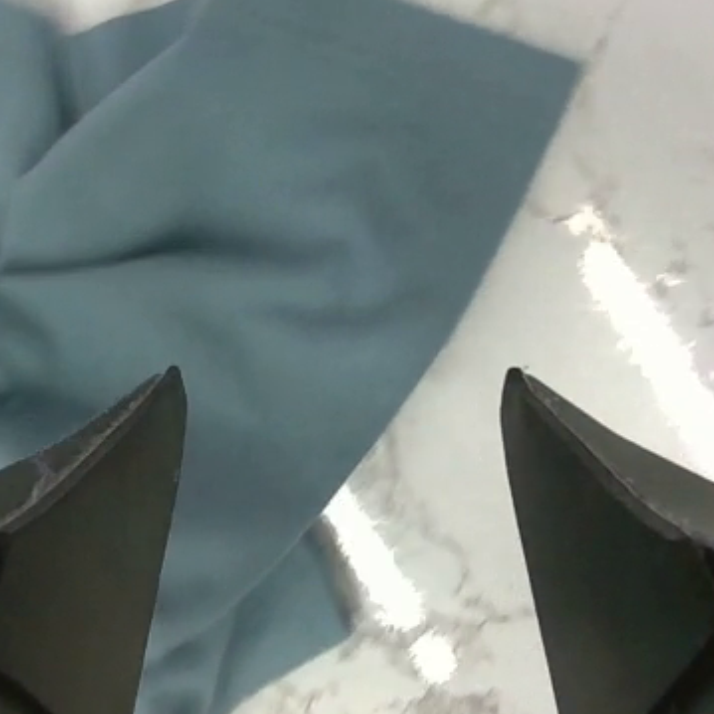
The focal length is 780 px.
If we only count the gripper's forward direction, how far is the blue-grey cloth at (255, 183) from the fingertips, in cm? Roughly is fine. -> 10 centimeters
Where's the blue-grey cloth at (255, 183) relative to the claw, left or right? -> Left
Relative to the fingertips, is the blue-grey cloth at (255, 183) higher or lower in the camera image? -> Higher
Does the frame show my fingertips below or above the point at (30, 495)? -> Above
